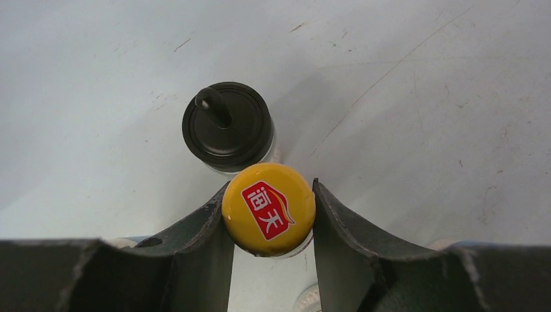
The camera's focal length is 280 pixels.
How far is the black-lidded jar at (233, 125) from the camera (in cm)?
19.4
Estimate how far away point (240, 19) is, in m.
0.338
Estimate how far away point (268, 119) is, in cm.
19.1
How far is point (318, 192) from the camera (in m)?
0.122
